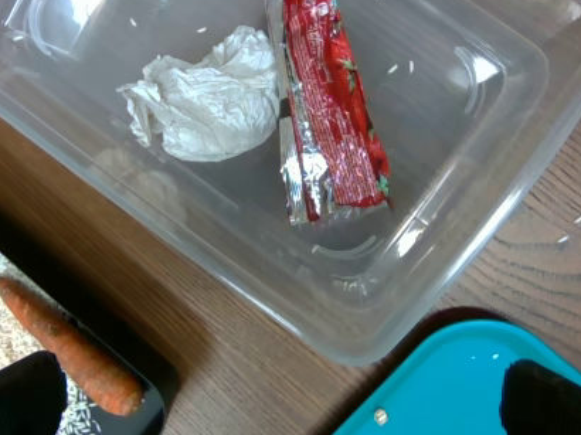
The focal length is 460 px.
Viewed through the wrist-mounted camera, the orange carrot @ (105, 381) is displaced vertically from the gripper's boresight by 14.9 cm down.
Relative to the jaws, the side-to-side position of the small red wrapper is 2.8 cm right.
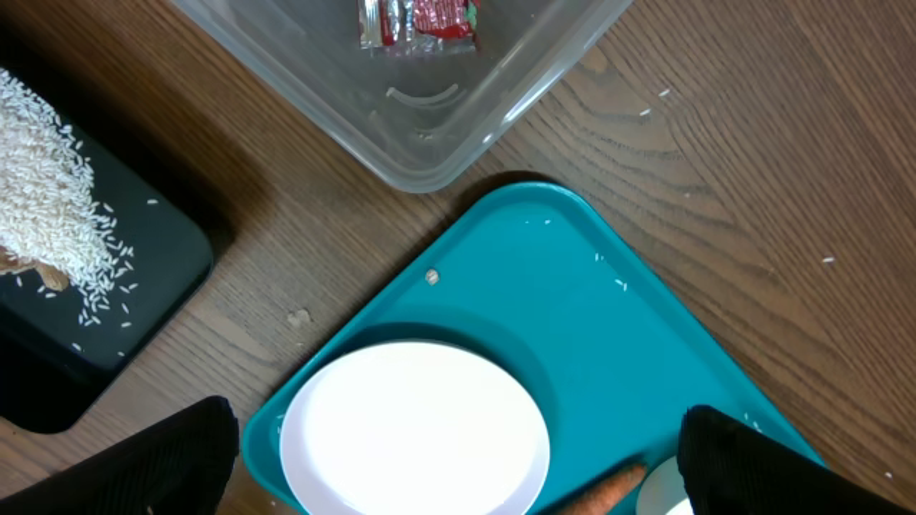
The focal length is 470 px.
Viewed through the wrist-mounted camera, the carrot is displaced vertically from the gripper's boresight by 23.5 cm down.
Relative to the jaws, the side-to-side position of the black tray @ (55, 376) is 27.7 cm left.
